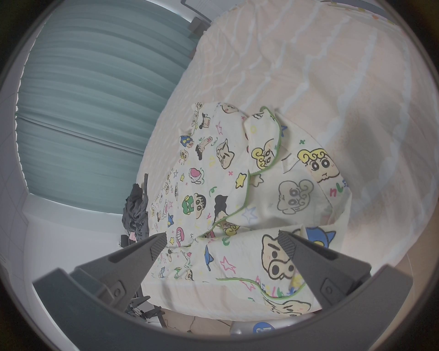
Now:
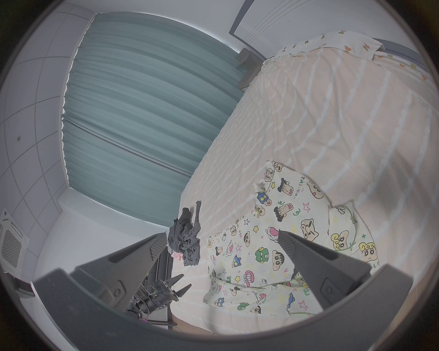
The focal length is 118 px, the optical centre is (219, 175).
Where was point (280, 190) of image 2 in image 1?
[201, 127]
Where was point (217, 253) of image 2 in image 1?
[158, 219]
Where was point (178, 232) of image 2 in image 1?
[129, 209]
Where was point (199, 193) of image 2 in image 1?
[148, 166]
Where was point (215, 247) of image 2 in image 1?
[157, 213]
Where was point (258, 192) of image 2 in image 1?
[182, 136]
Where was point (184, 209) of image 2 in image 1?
[134, 185]
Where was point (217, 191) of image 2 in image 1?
[158, 157]
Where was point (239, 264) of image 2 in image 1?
[171, 223]
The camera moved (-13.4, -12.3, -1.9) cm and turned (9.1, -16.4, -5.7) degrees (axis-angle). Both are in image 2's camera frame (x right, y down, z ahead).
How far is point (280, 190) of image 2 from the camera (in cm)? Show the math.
Same point in image 1: (201, 127)
Lens distortion: too large to triangulate
Estimated depth ≈ 33.5 cm
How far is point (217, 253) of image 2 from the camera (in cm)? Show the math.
Same point in image 1: (158, 219)
Lens distortion: too large to triangulate
Estimated depth ≈ 48.0 cm
